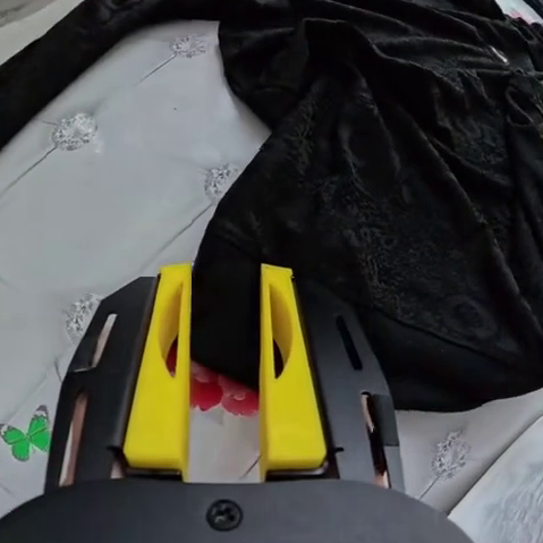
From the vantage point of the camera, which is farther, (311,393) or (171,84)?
(171,84)

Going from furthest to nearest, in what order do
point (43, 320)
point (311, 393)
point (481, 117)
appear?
point (481, 117)
point (43, 320)
point (311, 393)

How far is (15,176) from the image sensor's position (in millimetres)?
193

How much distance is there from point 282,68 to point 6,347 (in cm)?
31.0

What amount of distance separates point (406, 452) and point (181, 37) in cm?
40.9

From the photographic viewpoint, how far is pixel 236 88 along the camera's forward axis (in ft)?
0.81

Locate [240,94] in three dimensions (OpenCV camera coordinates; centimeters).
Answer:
(-2.3, -15.1, 24.6)

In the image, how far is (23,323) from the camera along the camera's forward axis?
6.79 inches

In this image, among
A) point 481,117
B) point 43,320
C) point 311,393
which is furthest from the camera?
point 481,117

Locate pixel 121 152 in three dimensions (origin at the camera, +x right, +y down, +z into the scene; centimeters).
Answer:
(-11.3, -9.2, 21.6)

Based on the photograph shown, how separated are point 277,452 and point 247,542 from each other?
0.074 ft

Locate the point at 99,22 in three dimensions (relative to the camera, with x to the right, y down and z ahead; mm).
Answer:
(-156, -239, 217)

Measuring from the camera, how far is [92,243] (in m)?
0.20

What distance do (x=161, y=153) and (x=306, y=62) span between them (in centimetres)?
15.2

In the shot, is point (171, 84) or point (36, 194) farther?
point (171, 84)

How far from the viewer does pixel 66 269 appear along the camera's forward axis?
18.8cm

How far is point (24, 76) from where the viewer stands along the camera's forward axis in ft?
0.63

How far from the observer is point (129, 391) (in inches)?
2.75

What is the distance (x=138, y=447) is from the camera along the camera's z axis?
59 mm

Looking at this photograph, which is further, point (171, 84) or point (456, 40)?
point (456, 40)

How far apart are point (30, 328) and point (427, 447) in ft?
0.97

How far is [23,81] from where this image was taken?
0.19 meters

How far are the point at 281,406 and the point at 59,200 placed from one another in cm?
21.9
